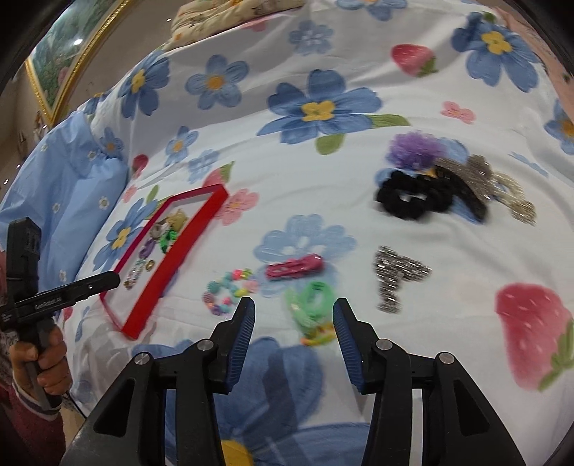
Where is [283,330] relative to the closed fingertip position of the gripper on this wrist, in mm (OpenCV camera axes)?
(-8, 34, 46)

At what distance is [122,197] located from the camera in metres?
0.62

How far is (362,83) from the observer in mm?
395

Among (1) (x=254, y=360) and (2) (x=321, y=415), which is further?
(1) (x=254, y=360)

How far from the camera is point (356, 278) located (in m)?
0.19

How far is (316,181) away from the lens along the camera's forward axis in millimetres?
293

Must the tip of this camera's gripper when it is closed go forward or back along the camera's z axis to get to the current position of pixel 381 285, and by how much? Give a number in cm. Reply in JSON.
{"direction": "forward", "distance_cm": 4.6}

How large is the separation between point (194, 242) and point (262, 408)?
0.26 m

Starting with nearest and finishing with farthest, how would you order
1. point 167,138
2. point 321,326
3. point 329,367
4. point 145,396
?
point 145,396, point 329,367, point 321,326, point 167,138

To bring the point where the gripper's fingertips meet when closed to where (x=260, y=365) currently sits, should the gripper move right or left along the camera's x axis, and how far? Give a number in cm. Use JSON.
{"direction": "left", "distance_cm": 2.3}

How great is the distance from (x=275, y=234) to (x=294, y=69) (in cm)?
44.7

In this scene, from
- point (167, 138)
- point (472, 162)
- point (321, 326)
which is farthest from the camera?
point (167, 138)

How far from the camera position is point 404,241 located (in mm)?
190

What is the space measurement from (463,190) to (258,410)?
276 millimetres

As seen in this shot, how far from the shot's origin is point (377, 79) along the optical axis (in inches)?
14.80

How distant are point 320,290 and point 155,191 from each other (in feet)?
1.93

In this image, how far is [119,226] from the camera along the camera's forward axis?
0.53m

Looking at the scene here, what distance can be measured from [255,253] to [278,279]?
1.98 inches

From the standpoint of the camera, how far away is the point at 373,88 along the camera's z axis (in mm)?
388

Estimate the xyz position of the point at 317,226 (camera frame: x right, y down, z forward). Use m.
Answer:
(0.029, -0.021, 0.243)

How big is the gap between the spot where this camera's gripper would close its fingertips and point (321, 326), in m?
0.04

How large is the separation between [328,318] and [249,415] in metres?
0.09

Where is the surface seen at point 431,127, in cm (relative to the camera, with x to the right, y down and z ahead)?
(24.9, -21.2, 29.3)

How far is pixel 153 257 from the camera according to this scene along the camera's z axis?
351 millimetres

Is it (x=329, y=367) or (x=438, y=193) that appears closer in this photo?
(x=329, y=367)

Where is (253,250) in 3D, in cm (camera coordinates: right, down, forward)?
(-4.4, 0.5, 25.6)

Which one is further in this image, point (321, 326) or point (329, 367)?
point (321, 326)
